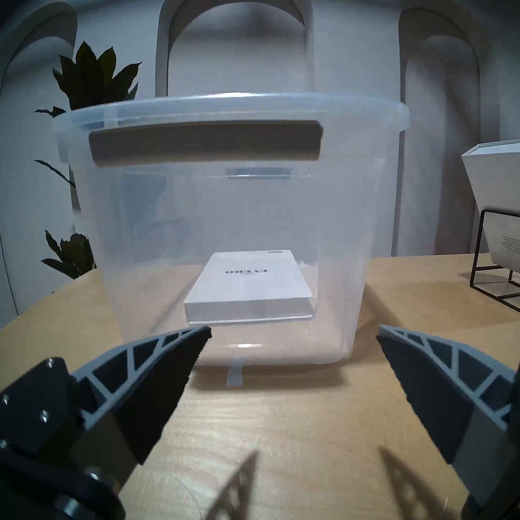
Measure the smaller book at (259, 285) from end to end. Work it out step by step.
Real size ≈ 9.9 cm
Edge pixels: (191, 289), (306, 283)
Apparent size = √((306 - 191)² + (289 - 283)²) = 115 px
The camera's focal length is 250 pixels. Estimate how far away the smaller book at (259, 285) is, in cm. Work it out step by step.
Distance from the camera = focal length × real size / apparent size = 250 × 9.9 / 115 = 21.5 cm
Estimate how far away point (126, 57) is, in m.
1.017
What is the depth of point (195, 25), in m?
1.189
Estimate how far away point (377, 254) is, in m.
1.536
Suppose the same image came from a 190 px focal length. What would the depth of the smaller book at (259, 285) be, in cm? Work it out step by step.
Distance from the camera = focal length × real size / apparent size = 190 × 9.9 / 115 = 16.4 cm
